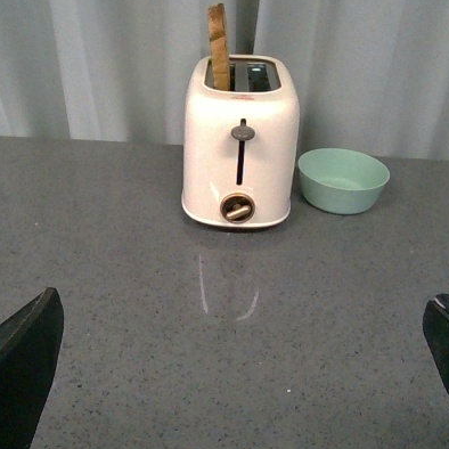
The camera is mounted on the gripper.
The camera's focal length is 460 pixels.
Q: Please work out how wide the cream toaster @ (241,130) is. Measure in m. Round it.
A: About 0.12 m.
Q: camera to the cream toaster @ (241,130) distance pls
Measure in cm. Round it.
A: About 46 cm.
